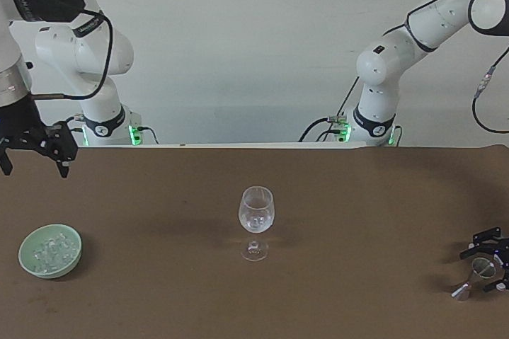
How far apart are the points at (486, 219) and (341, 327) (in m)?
0.507
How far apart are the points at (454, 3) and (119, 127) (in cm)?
91.8
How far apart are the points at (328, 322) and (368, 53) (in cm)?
67.8
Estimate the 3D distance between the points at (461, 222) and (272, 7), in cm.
99.7
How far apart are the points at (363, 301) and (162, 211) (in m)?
0.535
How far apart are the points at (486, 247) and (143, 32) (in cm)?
135.4
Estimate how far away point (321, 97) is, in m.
1.869
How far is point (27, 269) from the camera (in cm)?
97.0
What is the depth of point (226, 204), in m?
1.130
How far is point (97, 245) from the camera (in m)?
1.047
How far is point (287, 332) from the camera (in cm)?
92.4
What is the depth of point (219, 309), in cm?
95.2
